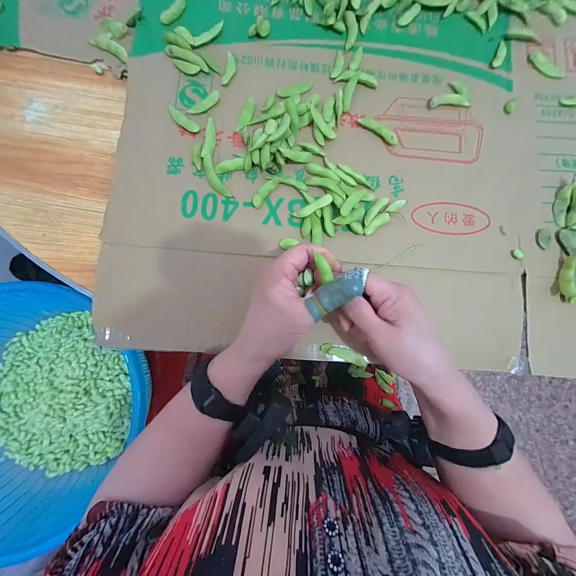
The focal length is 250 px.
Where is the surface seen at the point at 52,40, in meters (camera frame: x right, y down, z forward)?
(-0.306, -0.321, 0.325)

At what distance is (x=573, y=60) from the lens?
336 millimetres

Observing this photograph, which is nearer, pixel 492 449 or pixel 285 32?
pixel 492 449

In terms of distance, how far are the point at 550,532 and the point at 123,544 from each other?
0.367 metres

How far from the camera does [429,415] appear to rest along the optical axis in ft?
0.805

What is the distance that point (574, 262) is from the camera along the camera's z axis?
28.7cm

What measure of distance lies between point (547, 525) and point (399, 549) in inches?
6.70

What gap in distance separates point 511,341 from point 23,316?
0.814 m

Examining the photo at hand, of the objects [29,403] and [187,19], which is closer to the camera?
[187,19]

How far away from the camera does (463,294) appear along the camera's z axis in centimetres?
29.8

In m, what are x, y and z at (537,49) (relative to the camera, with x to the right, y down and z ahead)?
(0.332, -0.317, 0.333)

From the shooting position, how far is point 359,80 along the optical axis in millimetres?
319

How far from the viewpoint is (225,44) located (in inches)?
12.63

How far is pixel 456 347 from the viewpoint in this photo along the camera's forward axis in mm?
293

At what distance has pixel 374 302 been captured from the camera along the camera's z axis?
0.752 ft

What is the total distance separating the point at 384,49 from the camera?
336mm

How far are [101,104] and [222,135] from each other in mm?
160

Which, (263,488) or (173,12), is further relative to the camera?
(173,12)

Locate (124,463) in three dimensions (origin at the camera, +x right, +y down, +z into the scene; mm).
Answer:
(-161, 173, 247)

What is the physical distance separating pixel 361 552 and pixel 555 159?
0.472m

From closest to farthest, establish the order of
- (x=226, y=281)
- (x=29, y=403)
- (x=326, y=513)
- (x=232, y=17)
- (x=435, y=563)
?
(x=435, y=563) → (x=326, y=513) → (x=226, y=281) → (x=232, y=17) → (x=29, y=403)

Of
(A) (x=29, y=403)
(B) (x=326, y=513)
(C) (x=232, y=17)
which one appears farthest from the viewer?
(A) (x=29, y=403)

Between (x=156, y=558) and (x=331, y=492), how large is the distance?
0.140 metres
